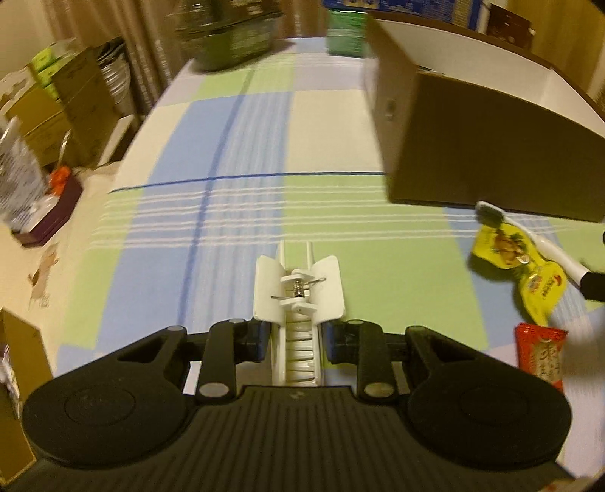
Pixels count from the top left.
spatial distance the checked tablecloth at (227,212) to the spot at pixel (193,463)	9 in
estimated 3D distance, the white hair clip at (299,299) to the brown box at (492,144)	7 in
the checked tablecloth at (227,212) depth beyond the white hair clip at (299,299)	4 in
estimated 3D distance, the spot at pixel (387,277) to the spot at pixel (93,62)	52 in
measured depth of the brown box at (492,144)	7 in
